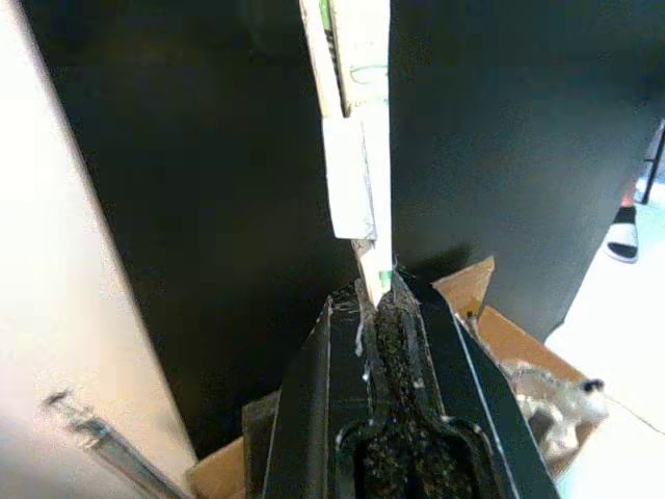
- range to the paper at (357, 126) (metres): 0.081
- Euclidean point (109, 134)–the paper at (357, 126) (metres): 0.207
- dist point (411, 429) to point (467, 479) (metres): 0.009
